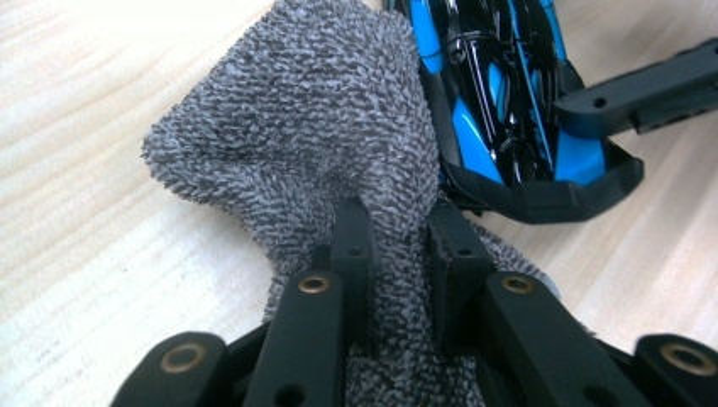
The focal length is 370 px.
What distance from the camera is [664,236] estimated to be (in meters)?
0.151

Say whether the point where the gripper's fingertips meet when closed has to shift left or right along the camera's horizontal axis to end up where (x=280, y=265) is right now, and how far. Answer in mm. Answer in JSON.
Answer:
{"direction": "left", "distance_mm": 30}

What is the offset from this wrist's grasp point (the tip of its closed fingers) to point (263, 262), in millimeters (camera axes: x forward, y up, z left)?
(8, -12, 41)

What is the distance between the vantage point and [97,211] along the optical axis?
118 mm

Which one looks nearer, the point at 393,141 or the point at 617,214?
the point at 393,141

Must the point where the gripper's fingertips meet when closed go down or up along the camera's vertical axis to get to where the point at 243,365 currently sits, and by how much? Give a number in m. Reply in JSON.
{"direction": "down", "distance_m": 0.021}

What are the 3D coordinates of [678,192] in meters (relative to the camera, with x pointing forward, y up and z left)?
(0.159, 0.005, -0.139)

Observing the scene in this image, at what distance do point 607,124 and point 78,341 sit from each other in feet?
0.554

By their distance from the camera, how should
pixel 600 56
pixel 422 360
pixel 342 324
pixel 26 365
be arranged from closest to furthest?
pixel 342 324 → pixel 422 360 → pixel 26 365 → pixel 600 56

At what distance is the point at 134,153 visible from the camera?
12.5cm

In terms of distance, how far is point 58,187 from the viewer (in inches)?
4.65

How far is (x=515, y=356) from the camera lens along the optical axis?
0.056 m

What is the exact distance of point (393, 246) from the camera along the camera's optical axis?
0.086 m

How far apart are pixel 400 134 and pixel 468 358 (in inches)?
2.11

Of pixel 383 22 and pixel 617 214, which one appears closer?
pixel 383 22

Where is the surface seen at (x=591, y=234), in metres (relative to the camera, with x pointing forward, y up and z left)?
(0.145, -0.012, -0.092)

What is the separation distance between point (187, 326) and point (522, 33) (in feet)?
0.474

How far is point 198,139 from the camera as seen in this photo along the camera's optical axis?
0.297 feet

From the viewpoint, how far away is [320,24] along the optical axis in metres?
0.090

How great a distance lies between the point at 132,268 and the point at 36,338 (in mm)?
30

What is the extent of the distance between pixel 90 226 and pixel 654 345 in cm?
14.5

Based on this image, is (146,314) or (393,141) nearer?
(393,141)

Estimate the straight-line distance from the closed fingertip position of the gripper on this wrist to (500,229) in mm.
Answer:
51

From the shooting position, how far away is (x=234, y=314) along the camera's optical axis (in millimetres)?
115

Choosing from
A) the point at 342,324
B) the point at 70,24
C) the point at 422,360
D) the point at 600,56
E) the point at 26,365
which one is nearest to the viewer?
the point at 342,324

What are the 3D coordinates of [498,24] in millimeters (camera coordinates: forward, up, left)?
(122, 60, -47)

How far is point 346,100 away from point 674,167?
16.1cm
